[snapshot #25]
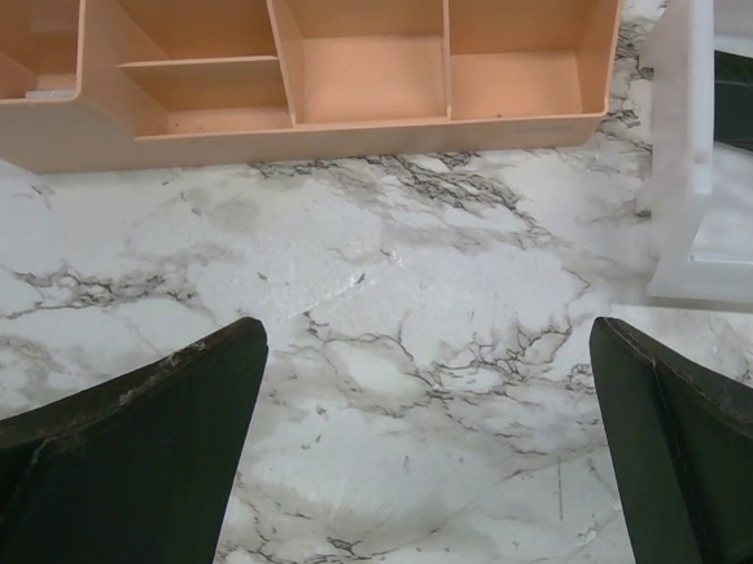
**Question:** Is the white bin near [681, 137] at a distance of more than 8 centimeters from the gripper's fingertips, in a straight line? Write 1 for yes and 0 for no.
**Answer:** 1

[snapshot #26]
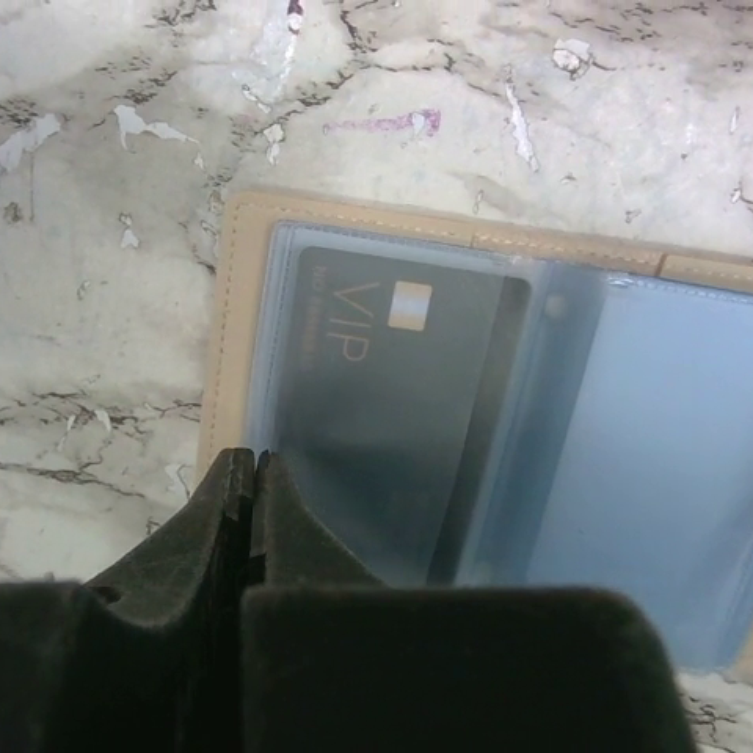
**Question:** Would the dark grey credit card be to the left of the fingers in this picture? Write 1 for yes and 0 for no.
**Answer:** 0

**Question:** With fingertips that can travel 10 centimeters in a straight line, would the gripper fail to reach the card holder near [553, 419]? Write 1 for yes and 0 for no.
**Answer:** 0

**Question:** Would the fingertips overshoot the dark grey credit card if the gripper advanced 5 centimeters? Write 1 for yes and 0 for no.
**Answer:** 1

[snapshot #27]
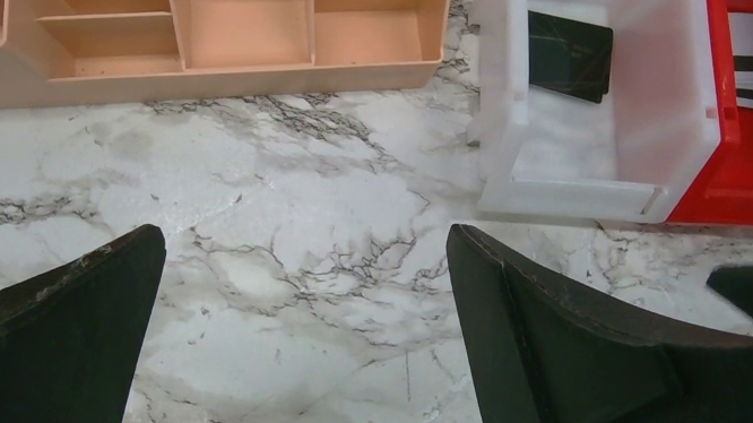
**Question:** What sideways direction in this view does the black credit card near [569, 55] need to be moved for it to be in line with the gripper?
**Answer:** left

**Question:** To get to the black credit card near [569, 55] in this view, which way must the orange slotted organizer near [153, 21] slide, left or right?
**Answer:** right

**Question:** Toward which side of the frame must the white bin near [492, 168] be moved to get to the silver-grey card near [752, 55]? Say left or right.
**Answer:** right

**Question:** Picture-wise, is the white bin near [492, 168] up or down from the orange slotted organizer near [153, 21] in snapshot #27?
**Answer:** down

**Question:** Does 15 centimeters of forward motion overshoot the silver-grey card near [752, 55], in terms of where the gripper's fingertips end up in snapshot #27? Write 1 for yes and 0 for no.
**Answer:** 0

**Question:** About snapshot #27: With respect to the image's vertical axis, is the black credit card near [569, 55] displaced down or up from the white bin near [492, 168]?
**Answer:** up

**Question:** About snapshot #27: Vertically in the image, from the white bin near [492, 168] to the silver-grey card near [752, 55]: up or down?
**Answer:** up

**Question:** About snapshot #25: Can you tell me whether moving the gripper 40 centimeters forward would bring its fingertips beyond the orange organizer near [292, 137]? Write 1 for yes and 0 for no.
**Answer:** 1

